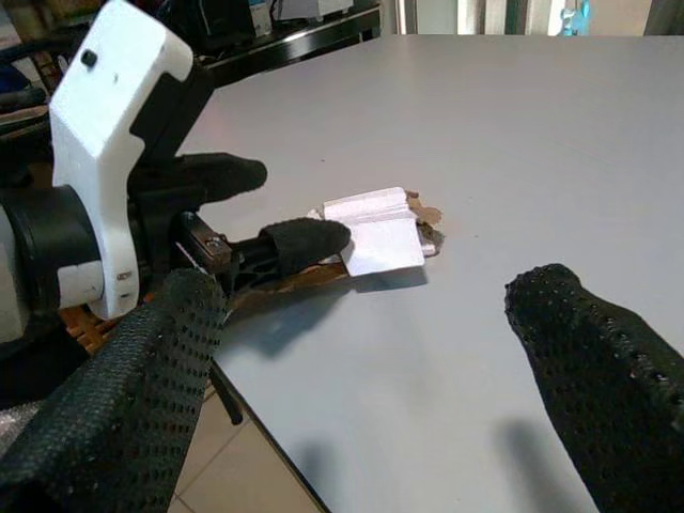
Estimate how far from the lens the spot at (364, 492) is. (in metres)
0.152

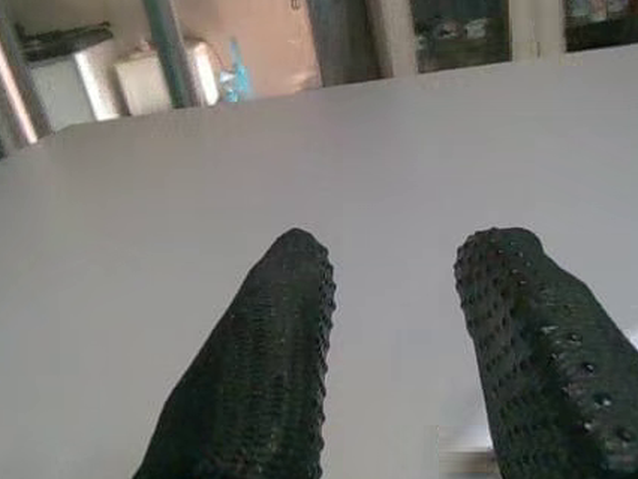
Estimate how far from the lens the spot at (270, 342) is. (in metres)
0.070

